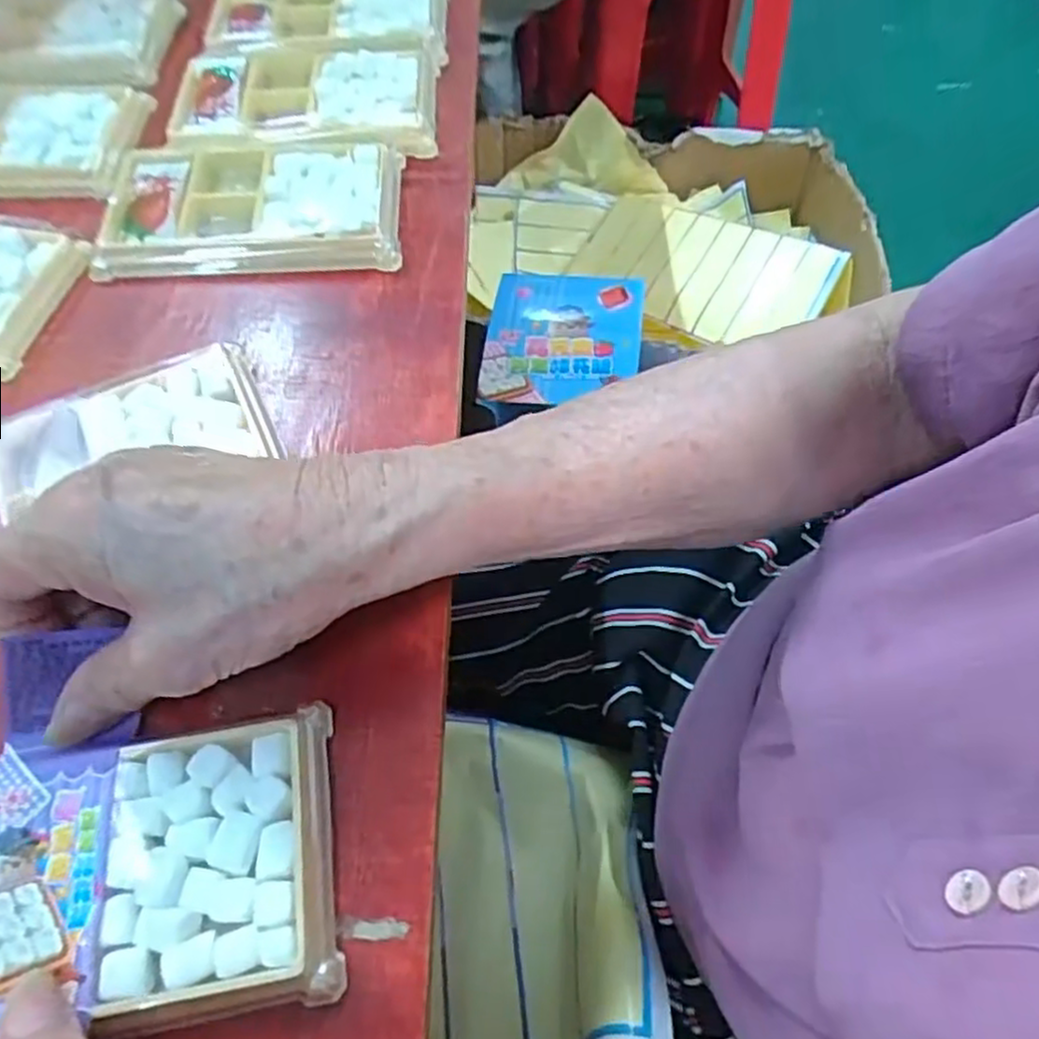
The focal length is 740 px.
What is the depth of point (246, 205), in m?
0.337
